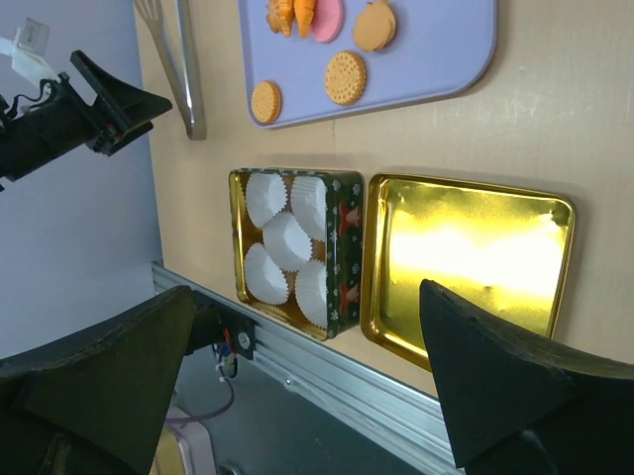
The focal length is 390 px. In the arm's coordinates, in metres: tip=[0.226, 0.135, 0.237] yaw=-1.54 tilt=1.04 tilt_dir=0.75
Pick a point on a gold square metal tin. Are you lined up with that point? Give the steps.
Gold square metal tin: pixel (493, 242)
Spot straight below the gripper: (524, 233)
Offset right in the picture: about -0.023 m
Offset up in the picture: about -0.010 m
Picture right, in the arm's axes = (cos(yaw), sin(yaw)) = (cos(-1.54), sin(-1.54)) = (0.031, -1.000)
Picture up, in the arm's axes = (-sin(yaw), cos(yaw)) = (1.000, 0.031)
Move = offset right * picture right + offset up * picture up = -0.023 * (0.031, -1.000) + (-0.010) * (1.000, 0.031) = (-0.011, 0.023) m
Goal = tip + move = (0.226, 0.135) + (-0.011, 0.023) = (0.215, 0.158) m
Length of the move = sqrt((-0.011)^2 + 0.023^2) = 0.025 m
Lined up (within 0.02 m)? 0.025 >= 0.02, so no
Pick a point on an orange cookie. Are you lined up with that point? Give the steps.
Orange cookie: pixel (347, 74)
Spot straight below the gripper: (524, 233)
Offset right in the picture: about -0.159 m
Offset up in the picture: about 0.137 m
Picture right, in the arm's axes = (cos(yaw), sin(yaw)) = (cos(-1.54), sin(-1.54)) = (0.031, -1.000)
Picture up, in the arm's axes = (-sin(yaw), cos(yaw)) = (1.000, 0.031)
Move = offset right * picture right + offset up * picture up = -0.159 * (0.031, -1.000) + 0.137 * (1.000, 0.031) = (0.132, 0.163) m
Goal = tip + move = (0.226, 0.135) + (0.132, 0.163) = (0.358, 0.298) m
Length of the move = sqrt(0.132^2 + 0.163^2) = 0.210 m
Lined up (within 0.02 m)? 0.210 >= 0.02, so no
